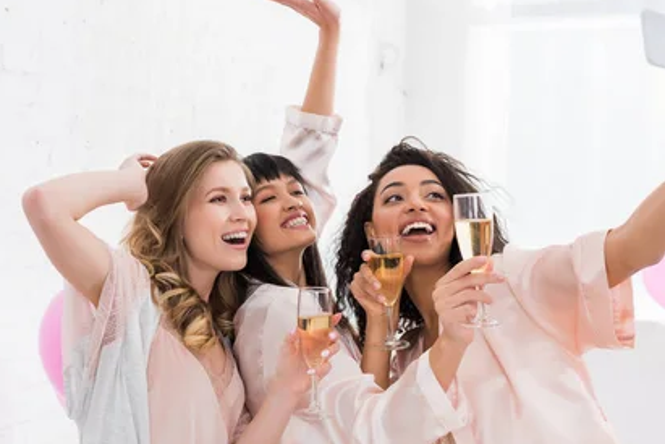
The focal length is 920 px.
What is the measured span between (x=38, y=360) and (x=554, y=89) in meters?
3.25

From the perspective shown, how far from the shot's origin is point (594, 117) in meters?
4.67

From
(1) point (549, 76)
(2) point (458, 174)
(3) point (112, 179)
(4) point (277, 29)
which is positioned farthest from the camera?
(1) point (549, 76)

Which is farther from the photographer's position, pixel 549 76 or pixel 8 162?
pixel 549 76

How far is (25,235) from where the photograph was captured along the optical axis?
7.52 ft

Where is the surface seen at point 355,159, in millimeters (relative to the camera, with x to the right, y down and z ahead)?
(114, -315, 4634)

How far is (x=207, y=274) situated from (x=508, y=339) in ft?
2.03

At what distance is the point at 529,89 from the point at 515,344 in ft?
10.9

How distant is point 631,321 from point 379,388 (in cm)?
48

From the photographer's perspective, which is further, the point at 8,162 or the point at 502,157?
the point at 502,157

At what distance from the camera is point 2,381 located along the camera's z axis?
2.22 meters

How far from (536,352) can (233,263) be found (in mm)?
601

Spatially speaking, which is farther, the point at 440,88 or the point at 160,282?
the point at 440,88

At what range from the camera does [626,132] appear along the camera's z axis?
462 centimetres

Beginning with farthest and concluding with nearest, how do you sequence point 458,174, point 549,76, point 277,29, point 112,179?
point 549,76 → point 277,29 → point 458,174 → point 112,179

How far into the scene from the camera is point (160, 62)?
2.90 m

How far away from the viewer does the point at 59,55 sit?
2423 mm

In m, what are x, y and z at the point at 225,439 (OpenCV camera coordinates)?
(-0.20, 0.41, 1.73)

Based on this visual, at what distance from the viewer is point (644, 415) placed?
4.57 m

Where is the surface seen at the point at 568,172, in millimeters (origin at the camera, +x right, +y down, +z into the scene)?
(1208, -253, 4733)

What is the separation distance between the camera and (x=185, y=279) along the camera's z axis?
1833 millimetres

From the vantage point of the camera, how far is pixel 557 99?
475 cm

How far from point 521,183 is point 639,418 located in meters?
1.30
